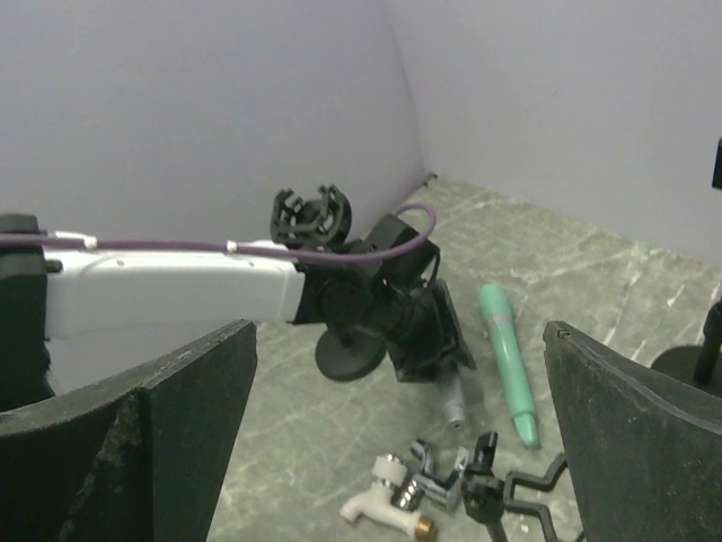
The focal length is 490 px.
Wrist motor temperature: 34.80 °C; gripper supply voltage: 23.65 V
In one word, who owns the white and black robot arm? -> Unknown
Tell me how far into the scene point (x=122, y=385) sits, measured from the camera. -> ~0.099 meters
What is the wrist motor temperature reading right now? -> 34.80 °C
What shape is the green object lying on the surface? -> Long and tapered, like a marker
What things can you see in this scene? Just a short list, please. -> Robot arm, green pen-like object, taps, black stands, marbled surface
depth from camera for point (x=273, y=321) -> ~0.425 meters
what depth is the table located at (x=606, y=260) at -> ~0.700 meters
